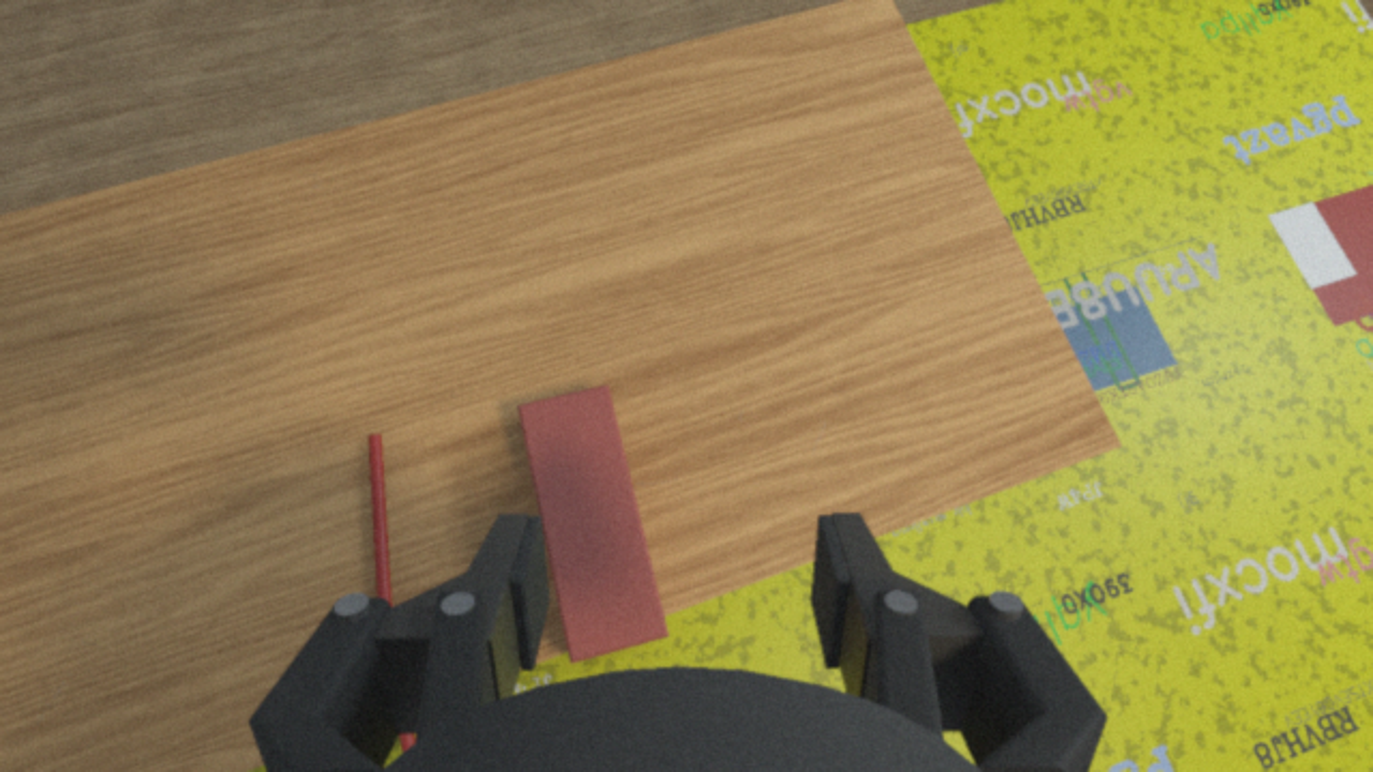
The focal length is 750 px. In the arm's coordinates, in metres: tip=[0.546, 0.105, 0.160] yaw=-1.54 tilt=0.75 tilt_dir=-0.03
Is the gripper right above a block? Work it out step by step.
Block: pixel (591, 524)
Spot straight below the gripper: (660, 583)
Gap right in the image ≈ -0.024 m
Gap up in the image ≈ 0.020 m
Image right, in the arm's axes = (cos(yaw), sin(yaw)) = (cos(-1.54), sin(-1.54)) = (0.031, -1.000)
Image up, in the arm's axes = (-sin(yaw), cos(yaw)) = (1.000, 0.031)
Move = gap right × image right + gap up × image up = -0.024 × (0.031, -1.000) + 0.020 × (1.000, 0.031) = (0.019, 0.025) m
Goal = tip + move = (0.546, 0.105) + (0.019, 0.025) = (0.565, 0.130) m
Length of the move = √(0.019² + 0.025²) = 0.031 m
Lined up (within 0.02 m)? 0.031 ≥ 0.02, so no
